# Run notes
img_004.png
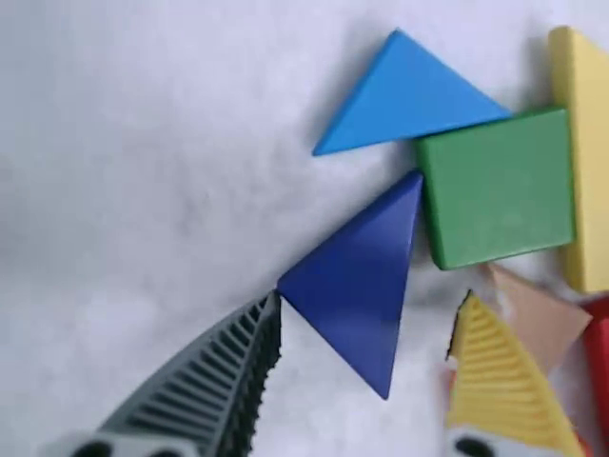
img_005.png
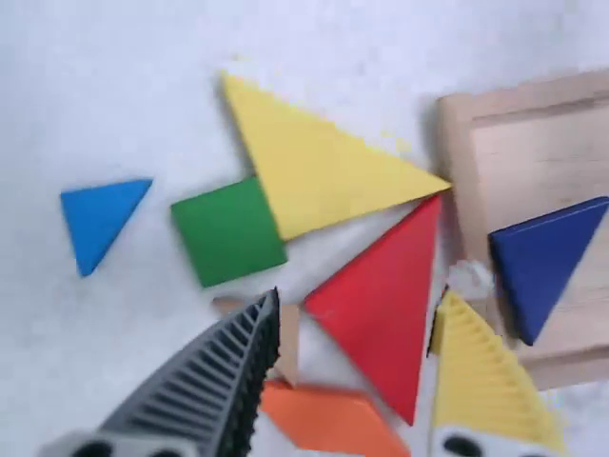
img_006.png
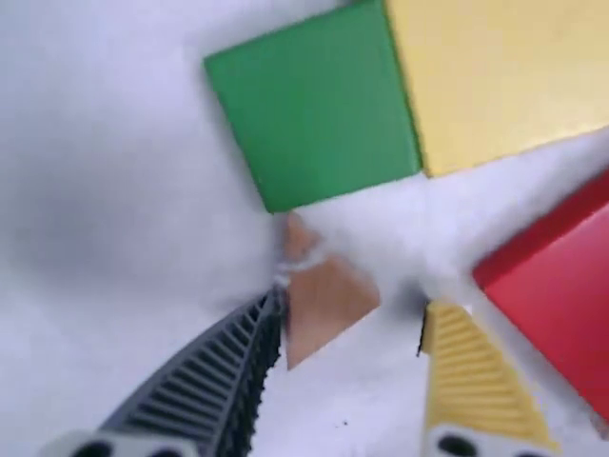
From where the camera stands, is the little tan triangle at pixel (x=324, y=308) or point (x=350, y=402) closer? The little tan triangle at pixel (x=324, y=308)
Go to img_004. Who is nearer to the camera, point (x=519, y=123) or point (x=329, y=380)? Point (x=519, y=123)
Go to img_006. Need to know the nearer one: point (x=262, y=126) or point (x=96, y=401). Point (x=262, y=126)
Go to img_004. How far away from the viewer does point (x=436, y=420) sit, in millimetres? Roughly 137 millimetres
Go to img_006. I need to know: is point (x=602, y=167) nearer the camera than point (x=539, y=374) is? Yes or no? Yes
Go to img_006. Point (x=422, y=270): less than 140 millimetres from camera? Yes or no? Yes
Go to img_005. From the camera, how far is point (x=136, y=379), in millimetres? Roughly 180 millimetres
